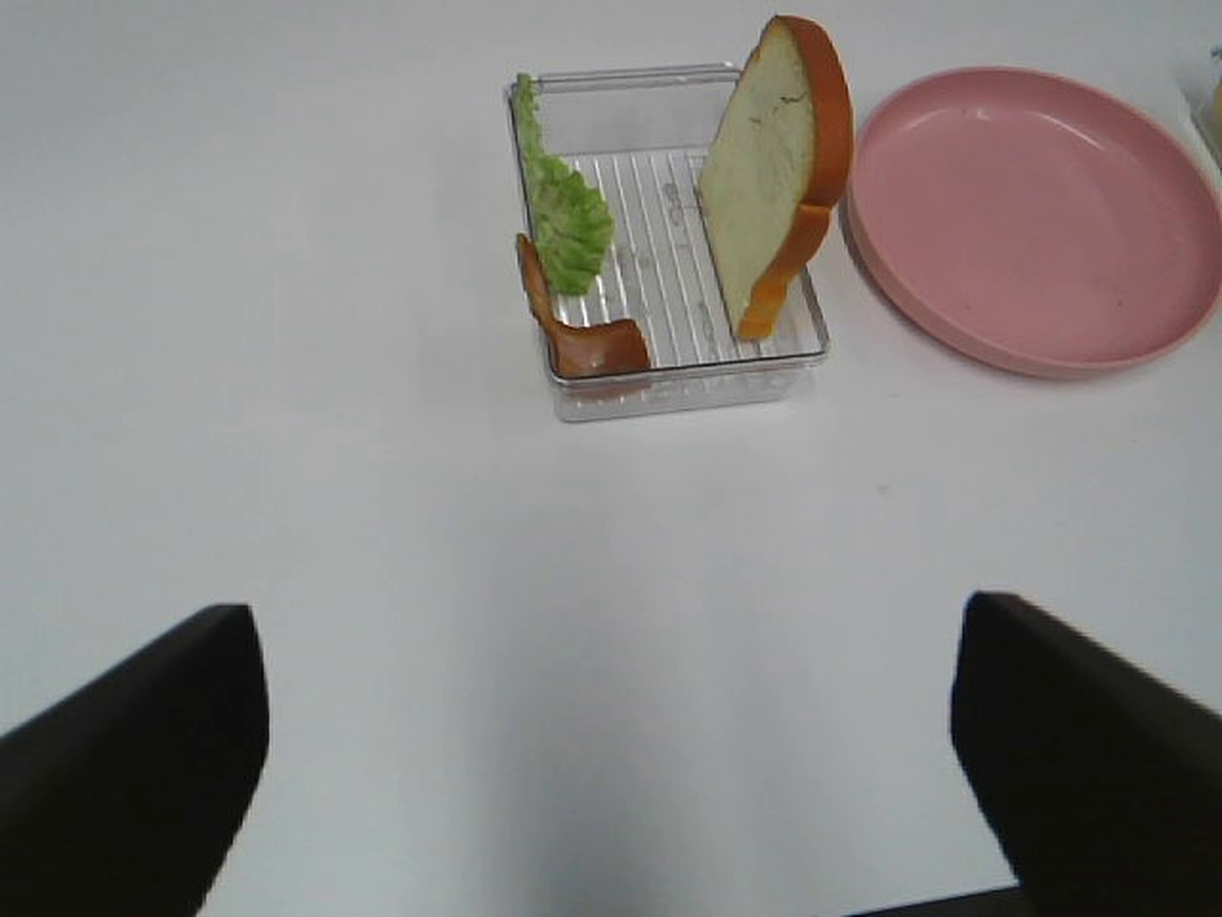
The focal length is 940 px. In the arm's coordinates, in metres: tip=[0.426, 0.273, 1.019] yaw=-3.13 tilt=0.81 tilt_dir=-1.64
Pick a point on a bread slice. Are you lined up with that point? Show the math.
Bread slice: pixel (774, 176)
Spot straight below the gripper: (528, 804)
Gap right in the image ~ 0.098 m
Gap up in the image ~ 0.262 m
Image right, in the arm's axes = (cos(yaw), sin(yaw)) = (cos(-3.13), sin(-3.13)) = (-1.000, -0.012)
Image up, in the arm's axes = (-sin(yaw), cos(yaw)) = (0.012, -1.000)
Move = gap right * image right + gap up * image up = 0.098 * (-1.000, -0.012) + 0.262 * (0.012, -1.000) = (-0.095, -0.263) m
New position = tip + move = (0.426, 0.273) + (-0.095, -0.263) = (0.331, 0.010) m
Length of the move = sqrt((-0.095)**2 + (-0.263)**2) = 0.280 m
Lined up (within 0.02 m)? 0.280 >= 0.02, so no
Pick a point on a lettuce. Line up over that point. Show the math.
Lettuce: pixel (575, 228)
Spot straight below the gripper: (528, 804)
Gap right in the image ~ 0.012 m
Gap up in the image ~ 0.289 m
Image right, in the arm's axes = (cos(yaw), sin(yaw)) = (cos(-3.13), sin(-3.13)) = (-1.000, -0.012)
Image up, in the arm's axes = (-sin(yaw), cos(yaw)) = (0.012, -1.000)
Move = gap right * image right + gap up * image up = 0.012 * (-1.000, -0.012) + 0.289 * (0.012, -1.000) = (-0.009, -0.289) m
New position = tip + move = (0.426, 0.273) + (-0.009, -0.289) = (0.417, -0.016) m
Length of the move = sqrt((-0.009)**2 + (-0.289)**2) = 0.289 m
Lined up already (within 0.02 m)? 0.289 >= 0.02, so no
